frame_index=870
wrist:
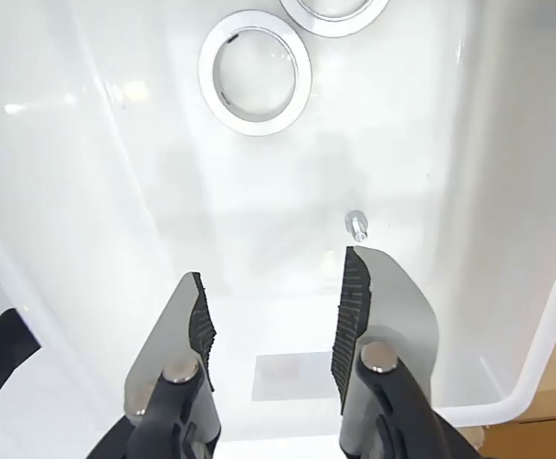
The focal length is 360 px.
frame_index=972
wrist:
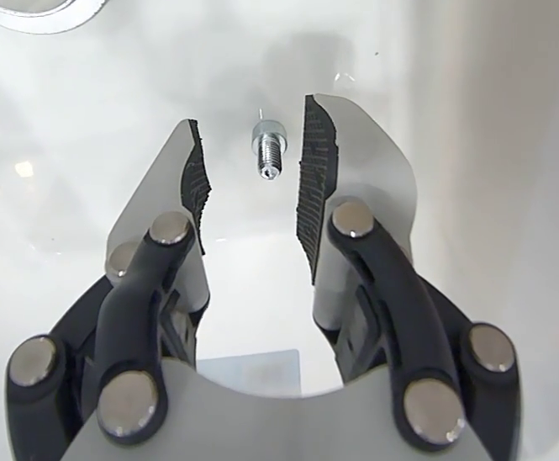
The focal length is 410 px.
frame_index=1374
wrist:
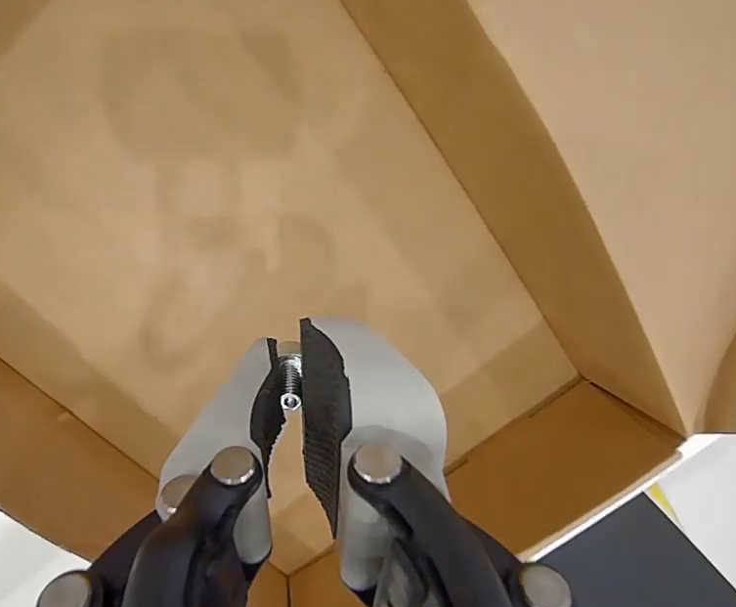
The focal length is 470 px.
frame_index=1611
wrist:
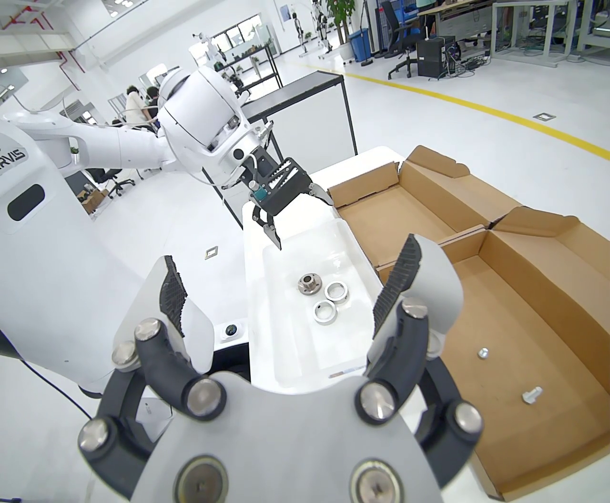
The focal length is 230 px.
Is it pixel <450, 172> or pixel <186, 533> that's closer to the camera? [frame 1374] pixel <186, 533>
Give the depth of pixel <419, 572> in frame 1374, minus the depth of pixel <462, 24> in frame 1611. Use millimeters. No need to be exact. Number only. -2712
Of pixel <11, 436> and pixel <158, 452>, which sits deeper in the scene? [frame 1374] pixel <158, 452>
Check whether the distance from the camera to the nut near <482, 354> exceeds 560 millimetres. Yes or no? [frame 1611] no
